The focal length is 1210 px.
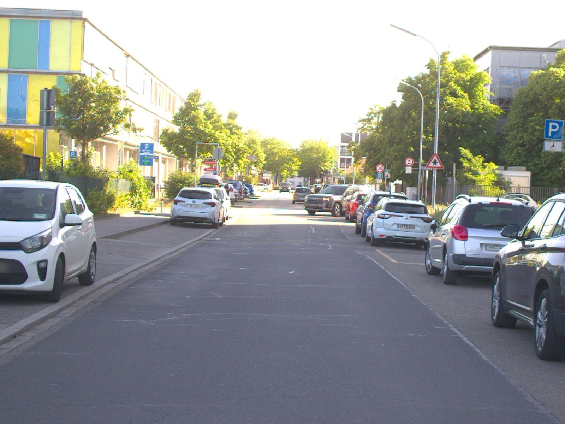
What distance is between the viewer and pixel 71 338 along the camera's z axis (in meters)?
12.3

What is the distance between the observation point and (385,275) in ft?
73.0

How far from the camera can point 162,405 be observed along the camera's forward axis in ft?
28.3

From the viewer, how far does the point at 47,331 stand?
12.9 metres

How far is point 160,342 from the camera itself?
1201 cm

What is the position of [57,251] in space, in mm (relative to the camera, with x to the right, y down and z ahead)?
(-2735, 477, 14742)

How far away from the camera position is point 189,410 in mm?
8530

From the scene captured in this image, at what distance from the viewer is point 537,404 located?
929 centimetres

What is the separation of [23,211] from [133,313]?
10.2 ft

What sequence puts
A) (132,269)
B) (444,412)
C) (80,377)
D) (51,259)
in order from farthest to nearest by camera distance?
(132,269) → (51,259) → (80,377) → (444,412)

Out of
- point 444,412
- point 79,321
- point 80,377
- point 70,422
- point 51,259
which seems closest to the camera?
point 70,422

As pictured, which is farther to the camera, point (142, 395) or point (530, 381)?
point (530, 381)

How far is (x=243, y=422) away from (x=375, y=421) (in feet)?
2.99

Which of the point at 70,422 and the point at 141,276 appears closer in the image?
the point at 70,422

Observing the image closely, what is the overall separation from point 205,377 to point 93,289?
24.7 feet

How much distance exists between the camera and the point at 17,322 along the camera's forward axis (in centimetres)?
1320

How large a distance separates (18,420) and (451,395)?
3380mm

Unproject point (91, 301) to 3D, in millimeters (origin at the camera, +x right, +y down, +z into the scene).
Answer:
(-2486, 1165, 15813)

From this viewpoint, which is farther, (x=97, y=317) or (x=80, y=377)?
(x=97, y=317)

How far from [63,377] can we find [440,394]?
3070 millimetres

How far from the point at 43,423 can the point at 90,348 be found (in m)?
3.50

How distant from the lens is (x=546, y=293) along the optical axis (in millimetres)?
11739

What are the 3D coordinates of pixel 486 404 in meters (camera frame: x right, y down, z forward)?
(1.52, 1.43, 9.05)
